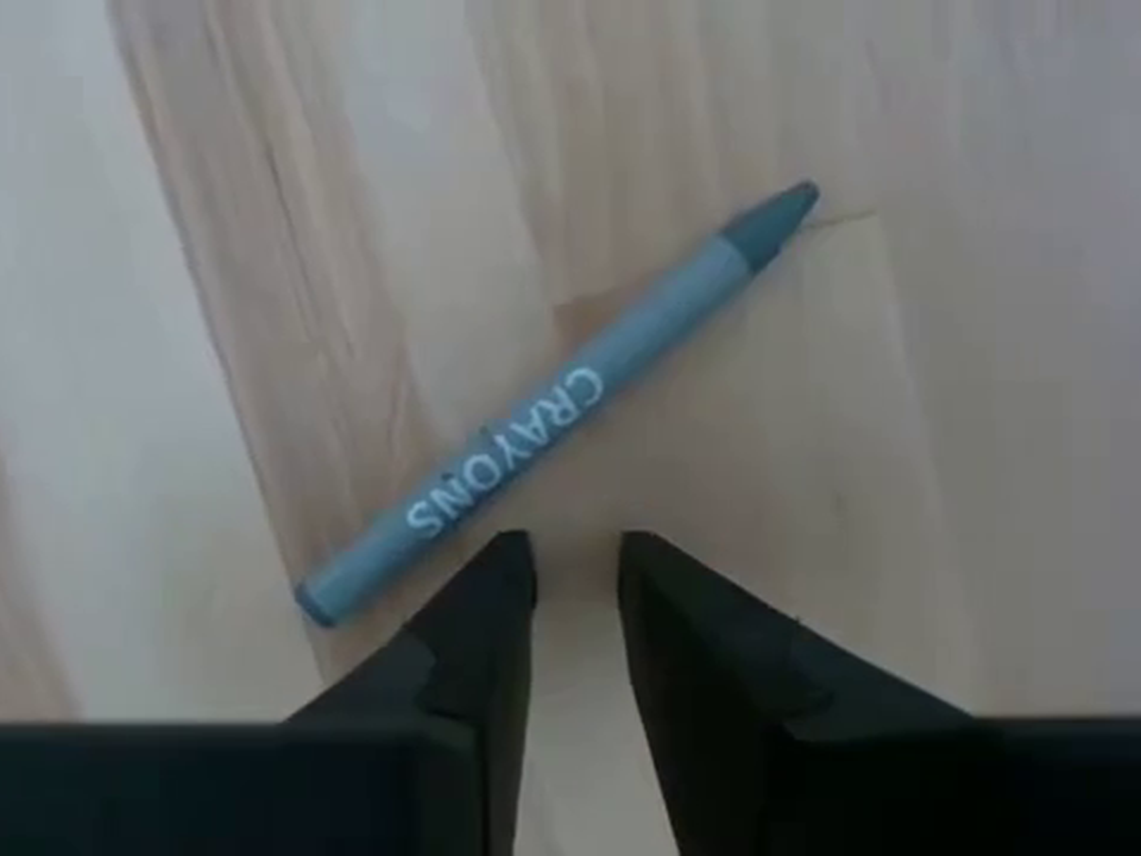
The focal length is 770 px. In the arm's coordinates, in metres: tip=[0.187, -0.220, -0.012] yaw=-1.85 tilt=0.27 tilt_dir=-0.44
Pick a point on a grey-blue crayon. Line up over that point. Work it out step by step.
Grey-blue crayon: pixel (559, 410)
Where the gripper would land: (578, 570)
Offset right in the image ~ -0.004 m
Offset up in the image ~ 0.023 m
Image right, in the arm's axes = (cos(yaw), sin(yaw)) = (cos(-1.85), sin(-1.85)) = (-0.276, -0.961)
Image up, in the arm's axes = (-sin(yaw), cos(yaw)) = (0.961, -0.276)
Move = offset right * image right + offset up * image up = -0.004 * (-0.276, -0.961) + 0.023 * (0.961, -0.276) = (0.023, -0.003) m
New position = tip + move = (0.187, -0.220) + (0.023, -0.003) = (0.210, -0.223) m
Length of the move = sqrt(0.023**2 + (-0.003)**2) = 0.023 m
Already lined up (within 0.02 m)? 0.023 >= 0.02, so no
